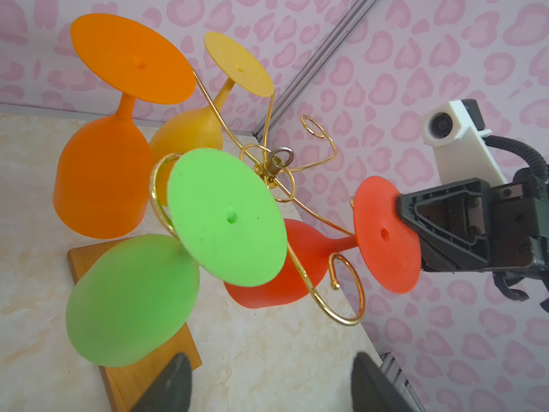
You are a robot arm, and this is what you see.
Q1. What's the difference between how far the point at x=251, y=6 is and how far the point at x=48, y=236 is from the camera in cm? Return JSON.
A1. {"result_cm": 18.0}

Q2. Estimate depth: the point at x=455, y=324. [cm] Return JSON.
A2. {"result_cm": 68.9}

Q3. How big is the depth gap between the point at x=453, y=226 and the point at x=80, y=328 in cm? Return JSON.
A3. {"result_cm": 4.9}

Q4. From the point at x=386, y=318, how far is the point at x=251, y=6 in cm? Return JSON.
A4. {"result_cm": 78.3}

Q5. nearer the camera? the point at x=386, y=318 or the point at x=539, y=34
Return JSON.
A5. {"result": "point at x=539, y=34"}

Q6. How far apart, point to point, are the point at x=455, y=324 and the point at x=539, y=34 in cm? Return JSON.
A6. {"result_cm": 59.1}

